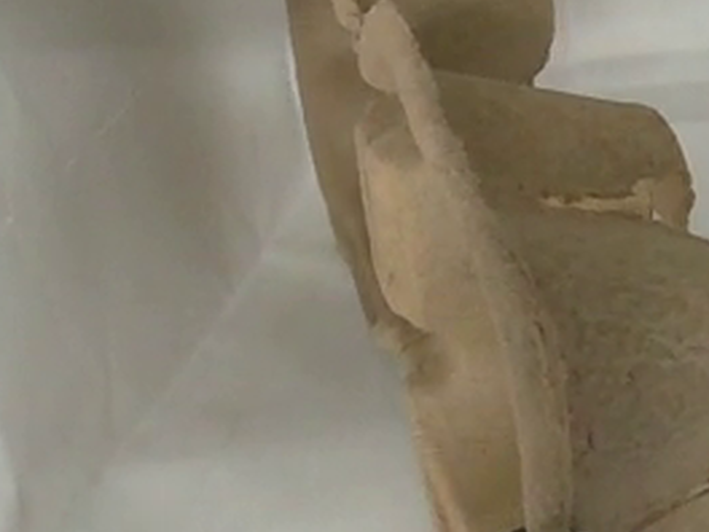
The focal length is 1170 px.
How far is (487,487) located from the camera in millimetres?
149

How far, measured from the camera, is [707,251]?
144mm

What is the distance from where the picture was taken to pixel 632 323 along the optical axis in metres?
0.135

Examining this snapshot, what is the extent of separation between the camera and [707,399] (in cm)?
13.9

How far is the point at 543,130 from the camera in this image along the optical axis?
0.529ft
